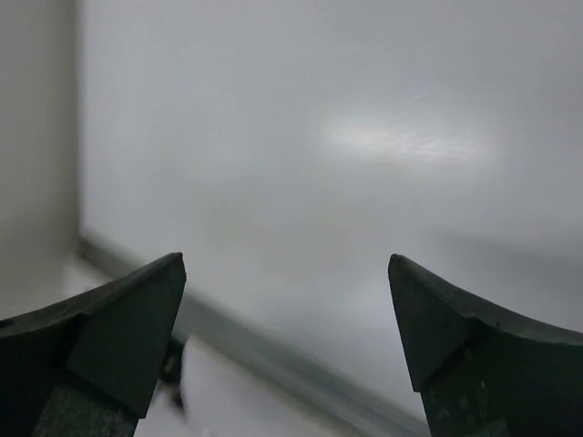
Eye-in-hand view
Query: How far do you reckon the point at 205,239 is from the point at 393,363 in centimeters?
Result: 26.9
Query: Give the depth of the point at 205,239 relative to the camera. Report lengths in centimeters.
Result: 46.3
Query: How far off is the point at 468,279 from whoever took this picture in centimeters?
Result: 28.3
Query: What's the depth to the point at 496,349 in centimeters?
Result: 6.8
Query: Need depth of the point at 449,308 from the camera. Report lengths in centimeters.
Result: 8.9
